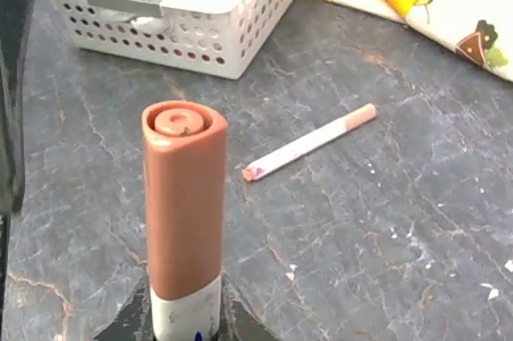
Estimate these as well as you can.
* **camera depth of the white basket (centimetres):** 48.6
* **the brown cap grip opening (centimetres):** 1.1
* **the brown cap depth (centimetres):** 8.0
